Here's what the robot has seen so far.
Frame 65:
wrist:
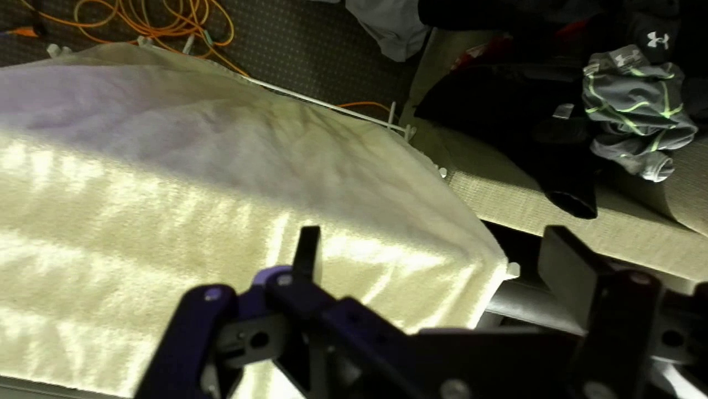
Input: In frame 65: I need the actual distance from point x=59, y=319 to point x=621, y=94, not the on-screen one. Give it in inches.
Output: 38.2 inches
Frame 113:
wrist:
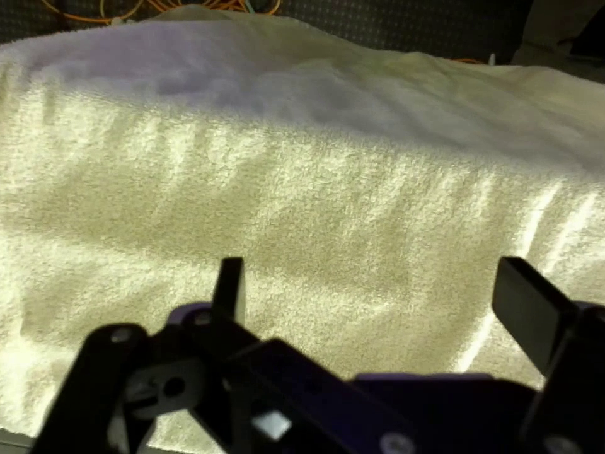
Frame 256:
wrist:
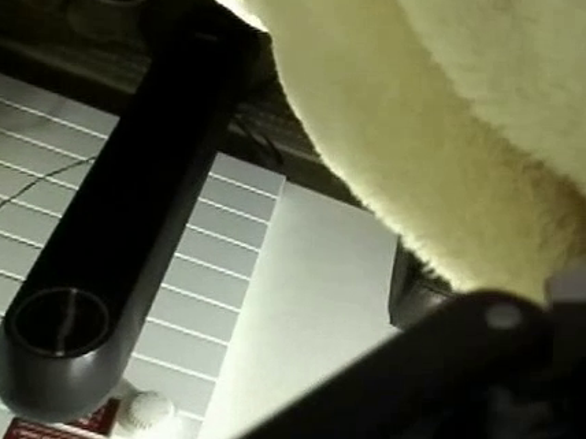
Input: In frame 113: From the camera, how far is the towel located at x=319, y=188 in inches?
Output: 12.9 inches
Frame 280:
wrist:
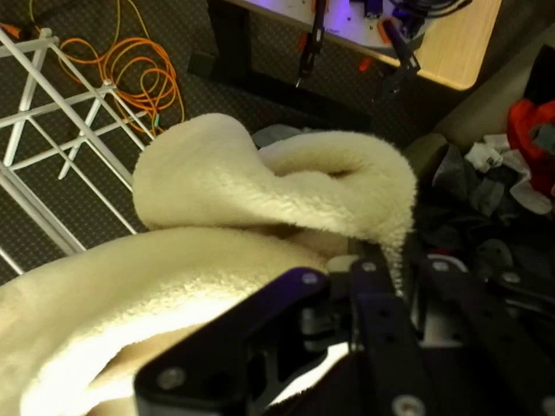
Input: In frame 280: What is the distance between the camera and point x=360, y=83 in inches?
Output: 62.0 inches
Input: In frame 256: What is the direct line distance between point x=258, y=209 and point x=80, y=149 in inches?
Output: 12.5 inches
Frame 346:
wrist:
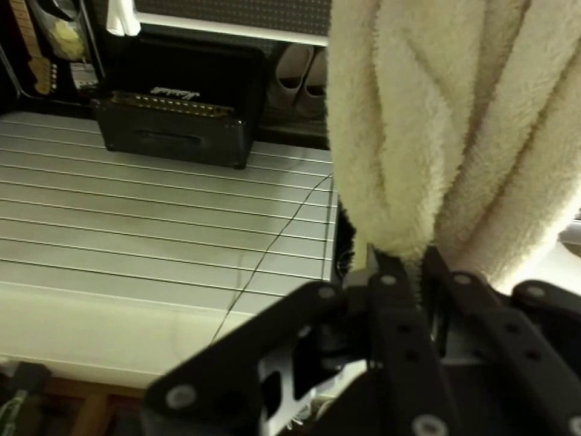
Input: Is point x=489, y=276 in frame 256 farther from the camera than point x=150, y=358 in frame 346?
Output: no
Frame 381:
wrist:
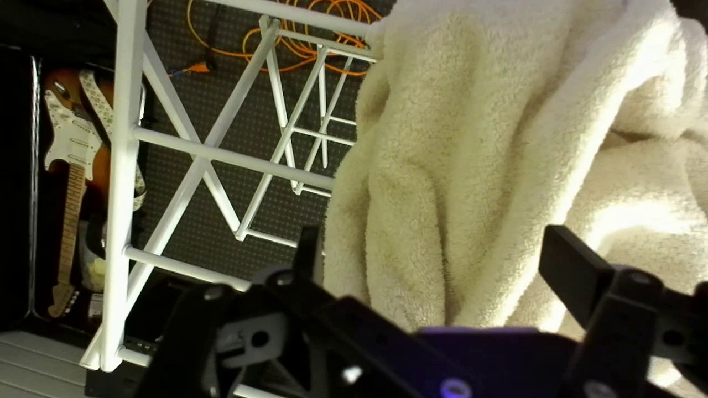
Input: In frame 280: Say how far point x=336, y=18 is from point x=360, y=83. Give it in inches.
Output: 35.7 inches
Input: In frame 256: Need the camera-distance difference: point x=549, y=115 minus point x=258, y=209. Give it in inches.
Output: -66.9 inches
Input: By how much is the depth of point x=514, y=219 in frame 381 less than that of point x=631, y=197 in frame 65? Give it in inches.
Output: 32.0 inches
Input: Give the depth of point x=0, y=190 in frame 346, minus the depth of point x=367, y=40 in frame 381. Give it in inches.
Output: 49.2 inches
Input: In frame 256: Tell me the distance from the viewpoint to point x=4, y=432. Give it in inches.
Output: 57.4 inches
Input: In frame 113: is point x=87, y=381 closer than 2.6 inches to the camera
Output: no
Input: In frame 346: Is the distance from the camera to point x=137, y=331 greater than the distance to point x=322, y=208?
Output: no
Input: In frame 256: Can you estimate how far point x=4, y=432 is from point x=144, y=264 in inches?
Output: 11.6 inches
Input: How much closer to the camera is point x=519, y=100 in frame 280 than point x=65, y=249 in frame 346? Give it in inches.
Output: 10.1 inches
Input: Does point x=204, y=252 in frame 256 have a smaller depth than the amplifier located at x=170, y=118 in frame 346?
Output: no
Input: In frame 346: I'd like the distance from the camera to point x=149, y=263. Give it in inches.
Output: 53.3 inches
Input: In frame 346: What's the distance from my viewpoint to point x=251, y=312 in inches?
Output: 49.0 inches
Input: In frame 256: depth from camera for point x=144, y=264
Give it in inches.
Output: 54.8 inches
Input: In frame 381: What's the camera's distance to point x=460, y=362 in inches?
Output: 3.4 inches
